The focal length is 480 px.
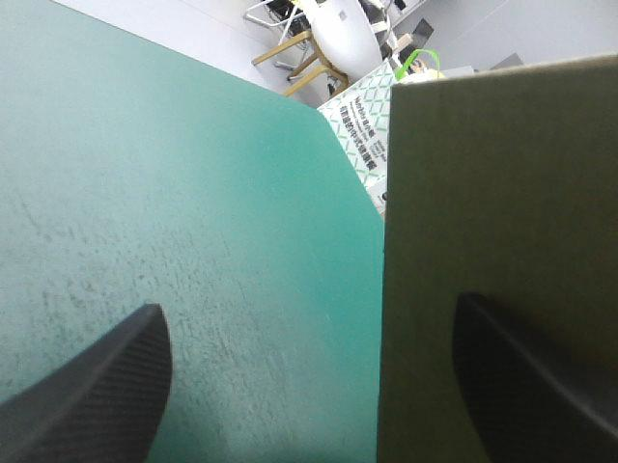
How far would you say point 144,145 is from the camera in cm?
48.9

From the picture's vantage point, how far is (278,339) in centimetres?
48.4

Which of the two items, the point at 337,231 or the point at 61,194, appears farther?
the point at 337,231

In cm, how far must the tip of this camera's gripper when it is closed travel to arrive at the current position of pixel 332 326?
47.1

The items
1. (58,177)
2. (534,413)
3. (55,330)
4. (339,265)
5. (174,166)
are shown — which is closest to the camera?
(534,413)

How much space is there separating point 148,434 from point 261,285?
0.407 metres

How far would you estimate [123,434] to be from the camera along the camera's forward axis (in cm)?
9.3

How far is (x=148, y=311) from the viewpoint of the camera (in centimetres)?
11.0

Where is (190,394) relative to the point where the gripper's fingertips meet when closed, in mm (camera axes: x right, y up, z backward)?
(-89, -112, -247)

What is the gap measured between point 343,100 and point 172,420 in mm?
890

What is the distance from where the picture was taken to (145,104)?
53.0 cm

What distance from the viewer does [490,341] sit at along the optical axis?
0.098 metres

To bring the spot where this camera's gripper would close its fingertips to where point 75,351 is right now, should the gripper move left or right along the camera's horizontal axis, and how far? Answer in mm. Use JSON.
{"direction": "left", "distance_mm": 152}

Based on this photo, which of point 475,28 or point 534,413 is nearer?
point 534,413

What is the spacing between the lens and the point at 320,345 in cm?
53.2

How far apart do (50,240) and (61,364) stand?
91 mm

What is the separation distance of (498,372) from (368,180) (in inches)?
36.62

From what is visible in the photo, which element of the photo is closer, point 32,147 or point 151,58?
point 32,147

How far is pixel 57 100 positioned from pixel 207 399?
0.950 feet

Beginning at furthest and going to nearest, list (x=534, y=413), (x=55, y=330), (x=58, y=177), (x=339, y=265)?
1. (x=339, y=265)
2. (x=58, y=177)
3. (x=55, y=330)
4. (x=534, y=413)

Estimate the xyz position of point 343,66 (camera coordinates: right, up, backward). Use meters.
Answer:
(0.217, 0.805, -2.711)

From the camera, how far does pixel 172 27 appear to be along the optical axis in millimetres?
2474

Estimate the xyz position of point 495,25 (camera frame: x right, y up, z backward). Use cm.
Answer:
(157.8, 151.2, -399.0)

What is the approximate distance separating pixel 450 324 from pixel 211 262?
0.365 meters

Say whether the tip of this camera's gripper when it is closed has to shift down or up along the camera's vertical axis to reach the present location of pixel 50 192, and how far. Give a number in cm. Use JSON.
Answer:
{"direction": "up", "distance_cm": 4.3}

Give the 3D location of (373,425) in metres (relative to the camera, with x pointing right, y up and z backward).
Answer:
(0.075, -0.240, -0.527)

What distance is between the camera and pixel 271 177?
2.184 ft
